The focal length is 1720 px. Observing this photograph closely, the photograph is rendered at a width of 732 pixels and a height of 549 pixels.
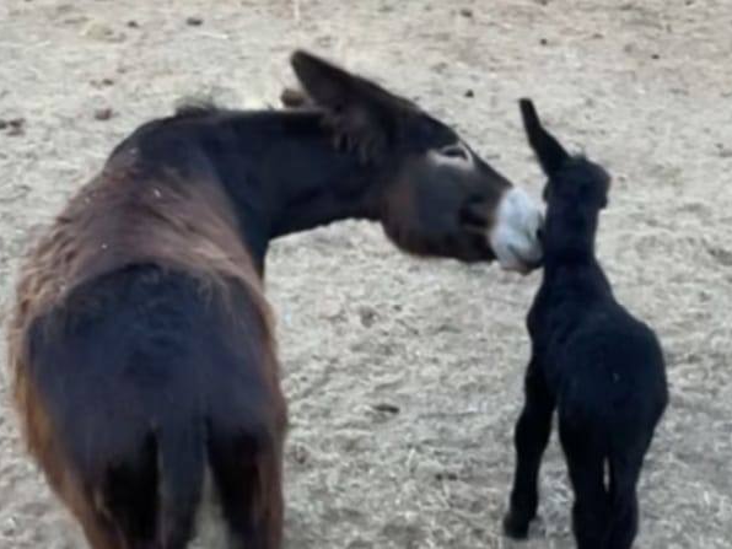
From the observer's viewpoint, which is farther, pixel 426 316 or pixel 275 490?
pixel 426 316

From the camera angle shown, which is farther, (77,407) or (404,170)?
(404,170)

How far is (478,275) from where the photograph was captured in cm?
609

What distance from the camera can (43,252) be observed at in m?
3.77

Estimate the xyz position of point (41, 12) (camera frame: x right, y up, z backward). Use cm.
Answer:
(-165, 133, -872)

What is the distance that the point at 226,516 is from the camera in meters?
3.39

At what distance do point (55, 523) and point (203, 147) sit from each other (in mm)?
1166

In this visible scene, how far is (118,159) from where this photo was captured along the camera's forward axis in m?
4.10

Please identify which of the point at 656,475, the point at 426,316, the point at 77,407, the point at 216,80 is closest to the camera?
the point at 77,407

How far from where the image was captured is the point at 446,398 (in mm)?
5316

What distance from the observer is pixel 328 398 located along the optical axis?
17.3 feet

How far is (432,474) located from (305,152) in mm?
1076

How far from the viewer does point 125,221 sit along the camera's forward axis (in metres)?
3.70

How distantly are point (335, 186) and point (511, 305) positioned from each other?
1610 millimetres

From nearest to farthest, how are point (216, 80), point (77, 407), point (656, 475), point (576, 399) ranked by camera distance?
1. point (77, 407)
2. point (576, 399)
3. point (656, 475)
4. point (216, 80)

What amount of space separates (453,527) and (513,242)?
0.83 m

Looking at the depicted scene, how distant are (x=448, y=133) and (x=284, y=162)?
439 millimetres

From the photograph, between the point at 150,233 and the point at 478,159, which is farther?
the point at 478,159

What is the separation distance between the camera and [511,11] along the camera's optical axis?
886cm

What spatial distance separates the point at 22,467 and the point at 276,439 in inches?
67.4

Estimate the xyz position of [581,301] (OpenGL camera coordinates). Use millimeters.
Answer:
(532, -67, -4238)

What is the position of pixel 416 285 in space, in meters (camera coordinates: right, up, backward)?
(0.18, -0.04, -6.03)

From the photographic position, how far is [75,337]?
3326 millimetres
